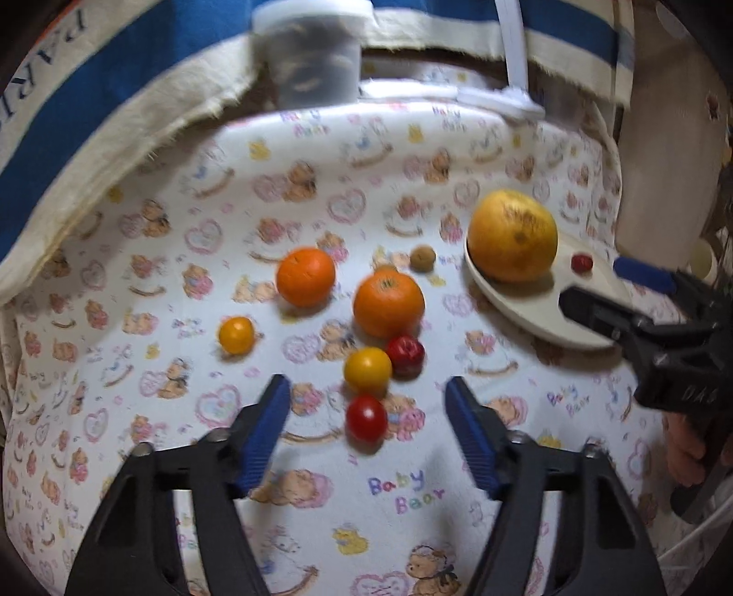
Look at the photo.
Query: Pushing the big yellow fruit at pixel (512, 232) in a straight line until it touches the small red fruit at pixel (365, 412): which way does the big yellow fruit at pixel (512, 232) travel in the camera's view, right or left?
Result: left
Query: To protect a centred gripper from the big yellow fruit at pixel (512, 232), on which side should a bumper pad go, left or right?
Result: right
Query: If you index the photo as a matrix with rows counted from the top, does the big yellow fruit at pixel (512, 232) sit in a later row than the small red fruit at pixel (365, 412)?
Result: no
Query: Trimming the picture strip by strip from its bottom, does the small red fruit at pixel (365, 412) survive longer than the big yellow fruit at pixel (512, 232)?
Result: no
Query: Which half of the photo should I crop off to keep the part of the plate at pixel (530, 305), right or left?
Result: left
